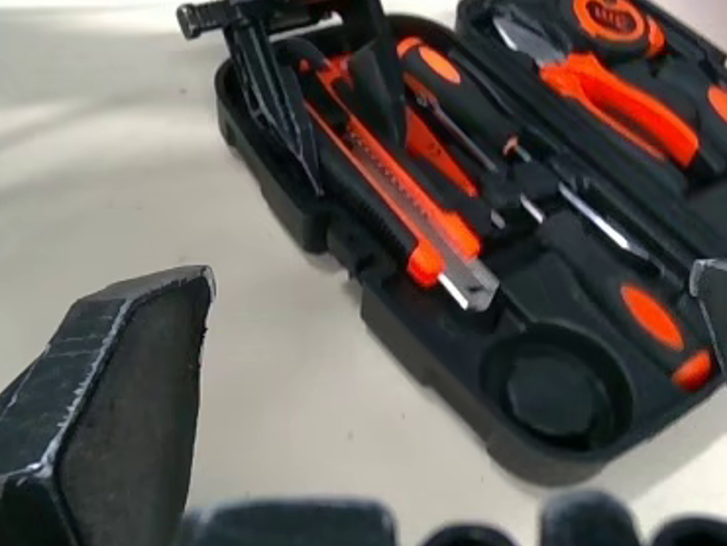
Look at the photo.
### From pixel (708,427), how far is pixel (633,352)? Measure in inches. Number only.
1.9

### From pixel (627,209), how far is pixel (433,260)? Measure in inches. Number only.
4.0

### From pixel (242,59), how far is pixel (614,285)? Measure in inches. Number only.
6.8

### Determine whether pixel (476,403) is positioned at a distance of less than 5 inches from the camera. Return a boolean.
false

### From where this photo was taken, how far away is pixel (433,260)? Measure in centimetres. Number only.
29.3

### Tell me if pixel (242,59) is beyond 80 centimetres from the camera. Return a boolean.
false

